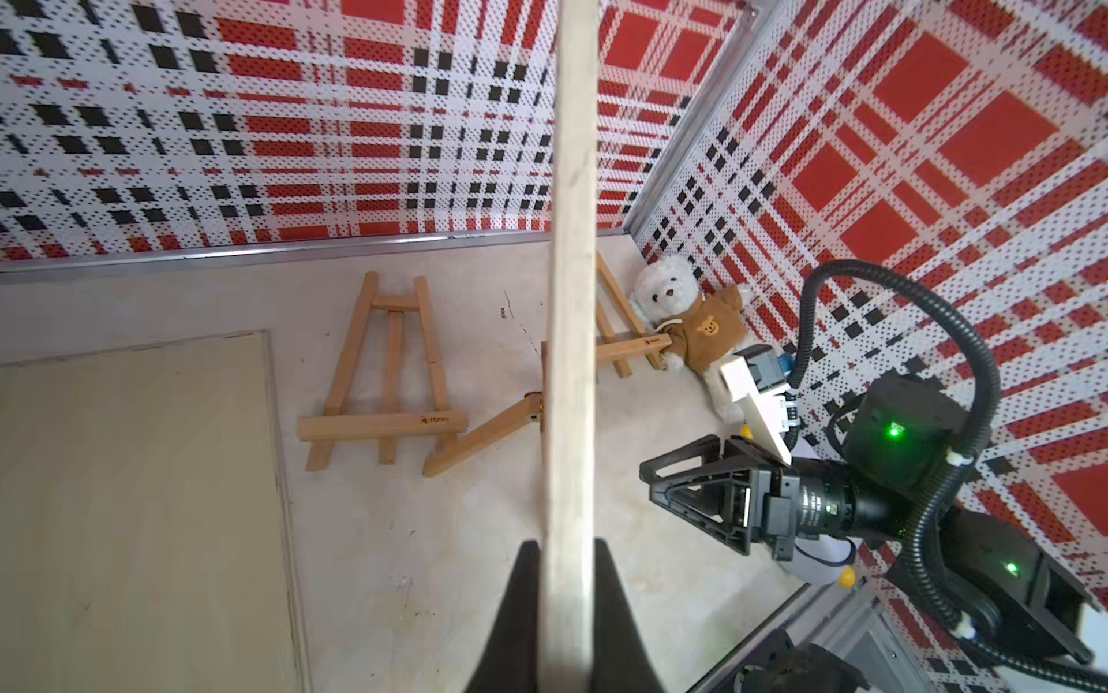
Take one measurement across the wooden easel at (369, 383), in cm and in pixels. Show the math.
Actual span: about 20.2 cm
Edge pixels: (351, 316), (392, 464)
Span in pixels = sqrt((392 - 351)^2 + (464 - 316)^2) = 154 px
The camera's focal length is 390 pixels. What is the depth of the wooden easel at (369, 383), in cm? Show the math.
Distance = focal length * actual span / span in pixels = 390 * 20.2 / 154 = 51.2 cm
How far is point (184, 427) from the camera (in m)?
0.43
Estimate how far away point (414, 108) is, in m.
0.55
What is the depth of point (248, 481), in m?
0.43
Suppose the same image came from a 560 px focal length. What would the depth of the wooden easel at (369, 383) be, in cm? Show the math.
Distance = focal length * actual span / span in pixels = 560 * 20.2 / 154 = 73.5 cm
